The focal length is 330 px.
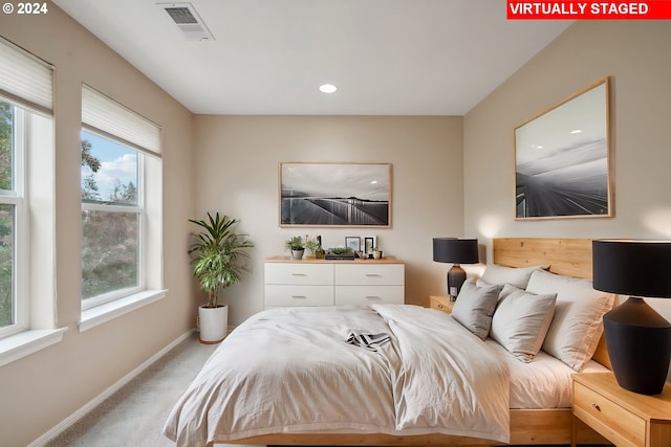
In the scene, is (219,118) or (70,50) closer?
(70,50)

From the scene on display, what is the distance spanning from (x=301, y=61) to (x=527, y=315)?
2.54 m

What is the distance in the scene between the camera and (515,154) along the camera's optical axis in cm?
303

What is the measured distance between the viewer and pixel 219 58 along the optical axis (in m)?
2.76

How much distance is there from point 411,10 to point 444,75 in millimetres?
1067

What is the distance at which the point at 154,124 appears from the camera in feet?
10.8

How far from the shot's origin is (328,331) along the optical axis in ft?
7.36

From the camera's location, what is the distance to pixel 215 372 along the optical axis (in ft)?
5.74

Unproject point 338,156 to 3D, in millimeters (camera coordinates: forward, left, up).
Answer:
(4227, -33, 853)

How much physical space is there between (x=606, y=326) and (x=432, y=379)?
0.86m

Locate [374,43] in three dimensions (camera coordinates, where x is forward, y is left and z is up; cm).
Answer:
(254, -30, 138)

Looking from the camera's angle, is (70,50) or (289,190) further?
(289,190)

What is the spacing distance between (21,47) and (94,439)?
2.34 m

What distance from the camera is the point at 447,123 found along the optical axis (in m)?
4.25

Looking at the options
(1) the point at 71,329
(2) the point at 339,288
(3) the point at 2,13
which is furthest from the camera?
(2) the point at 339,288

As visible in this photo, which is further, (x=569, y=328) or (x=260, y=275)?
(x=260, y=275)

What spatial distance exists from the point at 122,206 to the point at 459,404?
3088 millimetres

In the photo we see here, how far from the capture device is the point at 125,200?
3.10m

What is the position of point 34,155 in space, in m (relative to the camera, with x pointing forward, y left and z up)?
(2.07, 1.88, 0.42)

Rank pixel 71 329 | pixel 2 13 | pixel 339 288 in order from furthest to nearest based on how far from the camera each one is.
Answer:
pixel 339 288 > pixel 71 329 > pixel 2 13

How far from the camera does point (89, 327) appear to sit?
2344 mm

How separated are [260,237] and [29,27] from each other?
277 cm

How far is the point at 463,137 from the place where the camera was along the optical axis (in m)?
4.24
